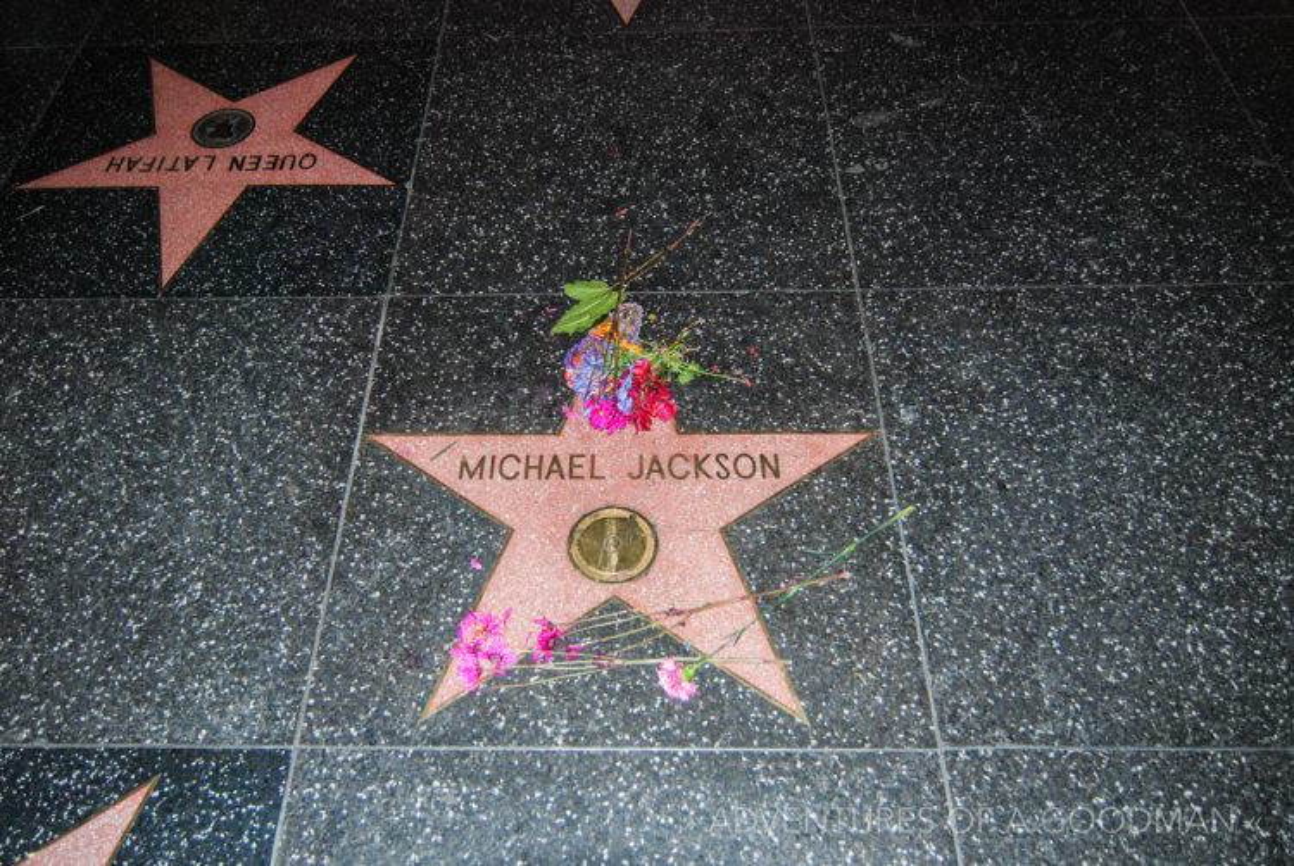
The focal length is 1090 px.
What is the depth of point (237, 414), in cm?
199.4
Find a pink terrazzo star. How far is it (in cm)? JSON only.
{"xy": [653, 495], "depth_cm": 185.4}
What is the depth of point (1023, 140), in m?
2.349
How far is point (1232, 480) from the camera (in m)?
1.879
